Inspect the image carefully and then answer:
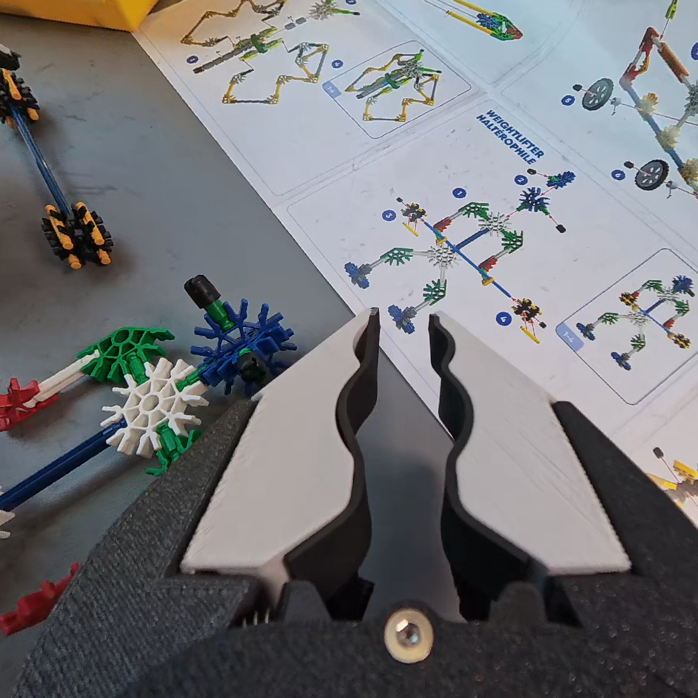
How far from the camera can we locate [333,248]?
0.21 metres

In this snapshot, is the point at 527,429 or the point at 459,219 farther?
the point at 459,219

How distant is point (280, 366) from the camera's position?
179mm

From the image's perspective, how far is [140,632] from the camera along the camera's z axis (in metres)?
0.06

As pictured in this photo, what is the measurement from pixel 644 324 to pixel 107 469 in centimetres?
22.9

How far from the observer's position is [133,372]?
178 millimetres

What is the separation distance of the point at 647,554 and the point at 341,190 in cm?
20.8

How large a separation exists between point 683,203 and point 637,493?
0.632ft

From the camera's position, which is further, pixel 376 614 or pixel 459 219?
pixel 459 219

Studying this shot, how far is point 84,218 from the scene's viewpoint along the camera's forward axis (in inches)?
8.36

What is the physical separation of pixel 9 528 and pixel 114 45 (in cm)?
28.2

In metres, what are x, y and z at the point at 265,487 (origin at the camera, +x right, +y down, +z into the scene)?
(-0.014, 0.025, 0.078)

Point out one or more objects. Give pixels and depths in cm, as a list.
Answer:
- rod-and-connector model [154,406]: 17.3 cm
- rod [41,166]: 23.5 cm
- instruction sheet [505,100]: 23.8 cm

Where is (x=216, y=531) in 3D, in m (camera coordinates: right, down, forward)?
(-0.021, 0.029, 0.071)

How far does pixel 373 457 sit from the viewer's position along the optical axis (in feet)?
0.54

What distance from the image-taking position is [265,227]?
22.2cm

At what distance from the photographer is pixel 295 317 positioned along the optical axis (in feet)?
0.65

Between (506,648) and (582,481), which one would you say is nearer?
(506,648)
